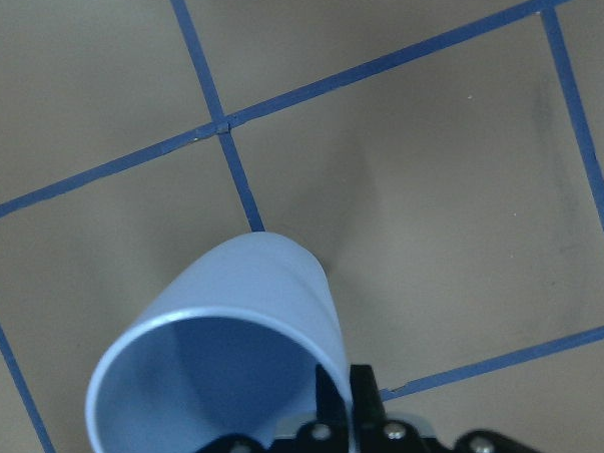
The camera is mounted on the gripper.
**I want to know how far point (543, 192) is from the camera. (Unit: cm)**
32.9

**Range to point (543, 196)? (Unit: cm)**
33.0

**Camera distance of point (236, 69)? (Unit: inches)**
13.4

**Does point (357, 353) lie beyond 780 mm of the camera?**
No

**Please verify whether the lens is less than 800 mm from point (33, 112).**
Yes

